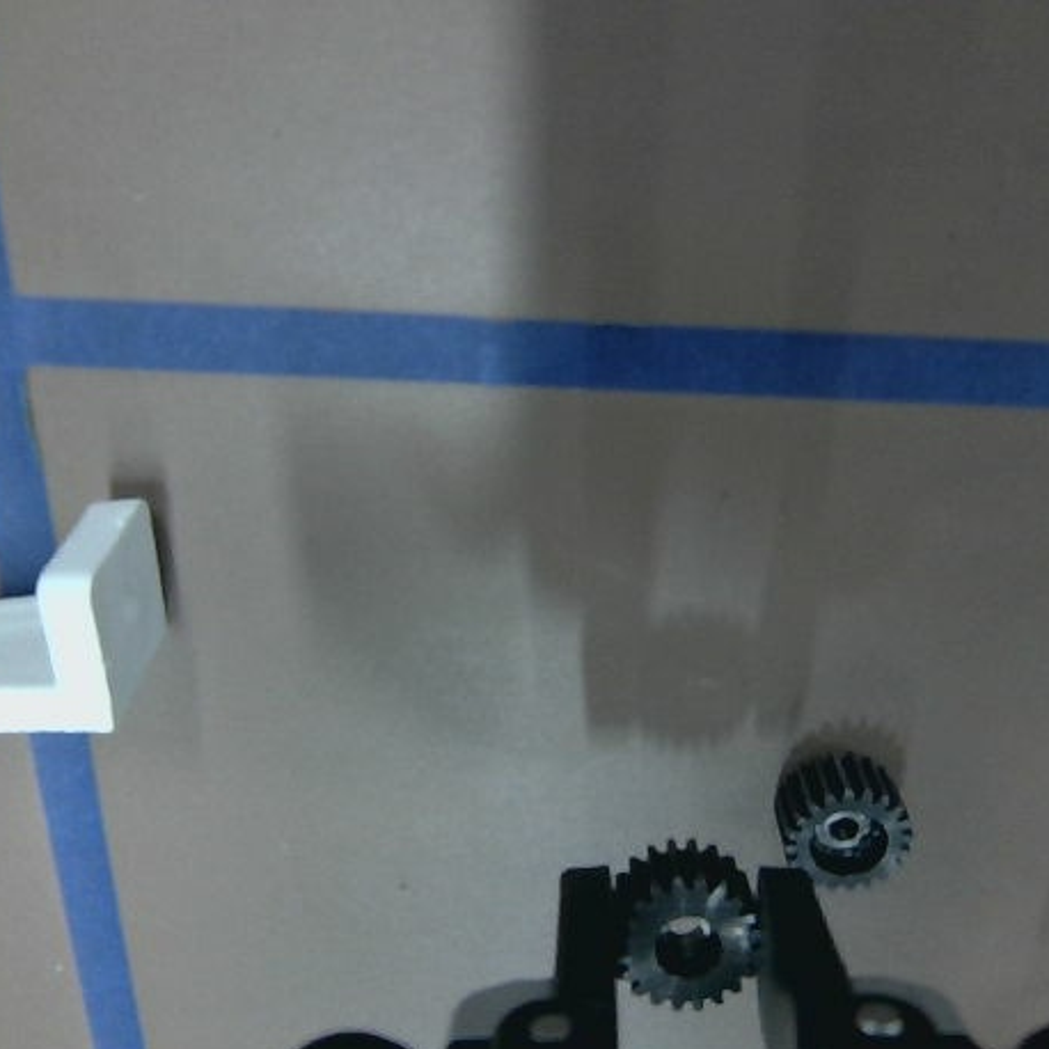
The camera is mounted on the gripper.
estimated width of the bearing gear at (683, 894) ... 0.02 m.
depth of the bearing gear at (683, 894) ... 0.14 m.
